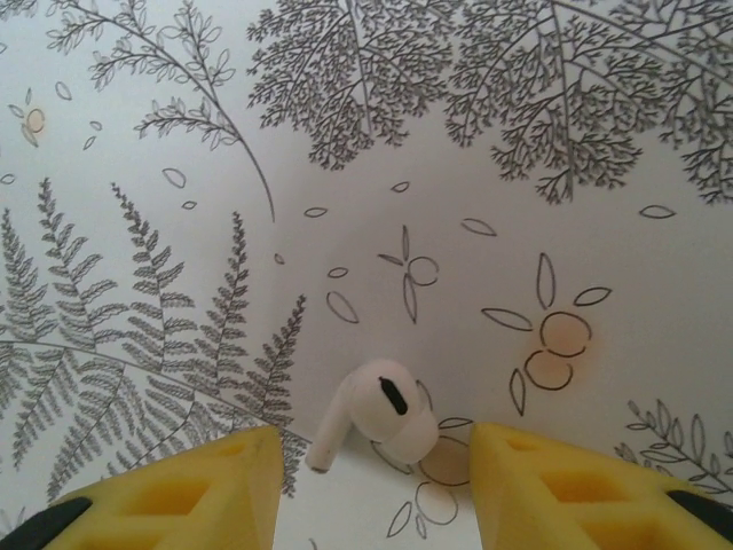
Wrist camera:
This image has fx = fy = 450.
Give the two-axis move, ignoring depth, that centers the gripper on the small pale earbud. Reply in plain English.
That's 0.1 cm right and 0.8 cm up.
